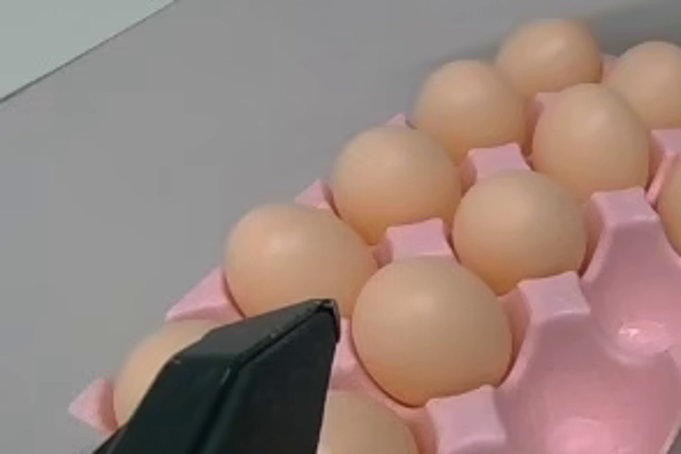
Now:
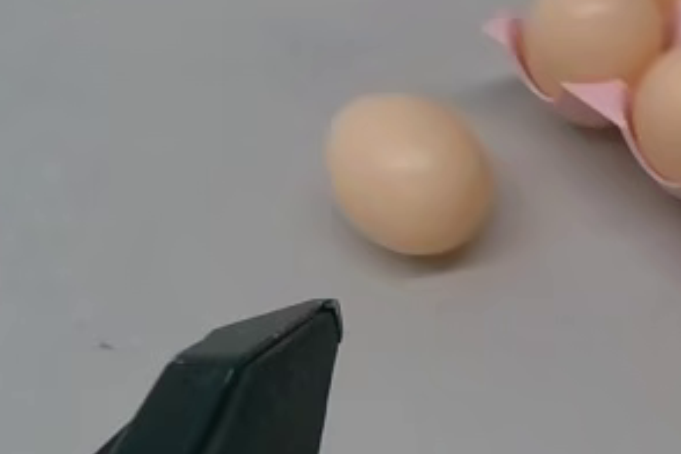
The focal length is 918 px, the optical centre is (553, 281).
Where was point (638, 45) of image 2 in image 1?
hidden
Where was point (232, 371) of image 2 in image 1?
on the gripper
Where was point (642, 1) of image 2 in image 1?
hidden
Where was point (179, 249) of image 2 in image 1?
out of view
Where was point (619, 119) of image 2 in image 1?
out of view
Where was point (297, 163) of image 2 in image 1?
out of view
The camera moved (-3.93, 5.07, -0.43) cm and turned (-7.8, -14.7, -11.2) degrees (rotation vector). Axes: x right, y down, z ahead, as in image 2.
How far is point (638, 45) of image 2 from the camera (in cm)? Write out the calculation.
Same point in image 1: hidden, so can't triangulate
Estimated depth: about 23.3 cm
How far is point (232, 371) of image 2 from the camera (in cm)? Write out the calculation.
Same point in image 1: it moves with the camera, so can't triangulate
Estimated depth: about 7.5 cm
